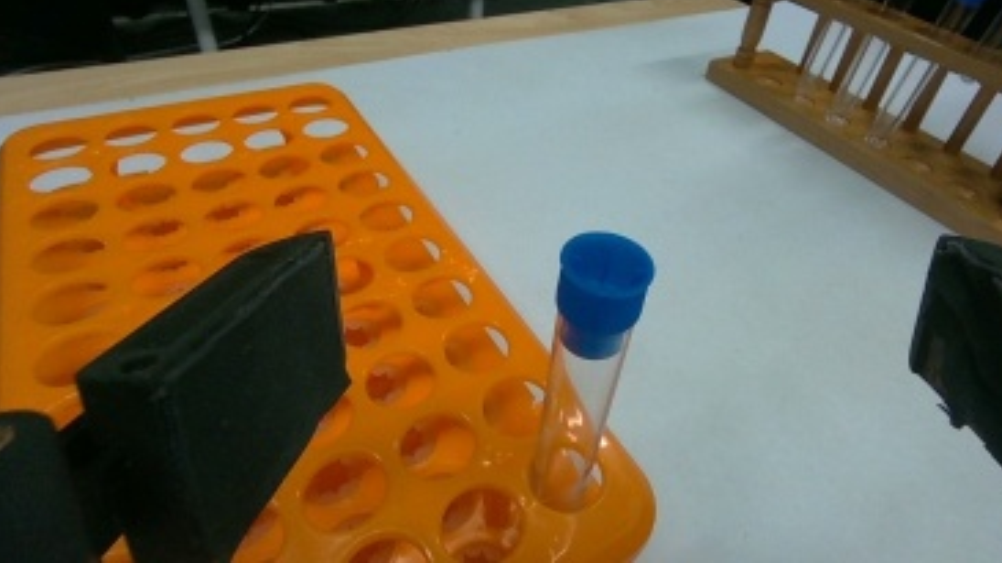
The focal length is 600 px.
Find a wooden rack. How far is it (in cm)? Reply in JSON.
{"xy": [997, 210], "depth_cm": 33.0}
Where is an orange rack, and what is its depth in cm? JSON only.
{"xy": [149, 190], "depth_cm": 20.9}
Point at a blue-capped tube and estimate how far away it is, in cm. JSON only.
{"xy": [605, 273], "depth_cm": 10.4}
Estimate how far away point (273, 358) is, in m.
0.070
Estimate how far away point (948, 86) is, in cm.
50.1
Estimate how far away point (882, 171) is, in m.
0.361
